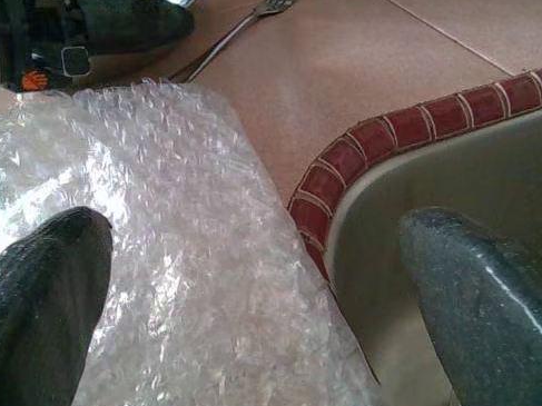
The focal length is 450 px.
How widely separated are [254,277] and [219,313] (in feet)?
0.045

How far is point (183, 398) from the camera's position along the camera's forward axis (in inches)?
3.93

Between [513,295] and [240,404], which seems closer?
[513,295]

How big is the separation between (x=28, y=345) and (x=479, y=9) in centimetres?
32.6

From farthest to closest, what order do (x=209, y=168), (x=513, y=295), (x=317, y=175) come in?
1. (x=317, y=175)
2. (x=209, y=168)
3. (x=513, y=295)

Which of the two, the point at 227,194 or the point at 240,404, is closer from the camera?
the point at 240,404

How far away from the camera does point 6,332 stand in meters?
0.056

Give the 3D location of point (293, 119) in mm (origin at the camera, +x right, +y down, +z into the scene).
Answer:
(11, -44, 237)

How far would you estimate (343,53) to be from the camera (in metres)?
0.282

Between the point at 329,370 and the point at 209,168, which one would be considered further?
the point at 209,168

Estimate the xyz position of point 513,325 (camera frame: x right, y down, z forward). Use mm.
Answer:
(35, 18, 66)

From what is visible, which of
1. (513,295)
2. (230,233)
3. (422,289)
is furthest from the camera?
(230,233)

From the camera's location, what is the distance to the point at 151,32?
253 mm

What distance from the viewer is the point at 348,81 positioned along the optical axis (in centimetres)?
25.7

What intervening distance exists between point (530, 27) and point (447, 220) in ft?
0.790

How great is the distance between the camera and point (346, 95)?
247 millimetres

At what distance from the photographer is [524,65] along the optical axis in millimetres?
244

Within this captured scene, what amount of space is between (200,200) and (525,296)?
0.330 feet

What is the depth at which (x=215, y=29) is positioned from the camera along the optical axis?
1.117 ft

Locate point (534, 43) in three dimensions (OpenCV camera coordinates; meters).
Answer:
(0.146, -0.089, 0.258)

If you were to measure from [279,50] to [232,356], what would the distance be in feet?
0.782

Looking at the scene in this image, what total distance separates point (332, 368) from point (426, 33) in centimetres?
24.6

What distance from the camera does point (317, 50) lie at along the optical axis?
0.291 meters
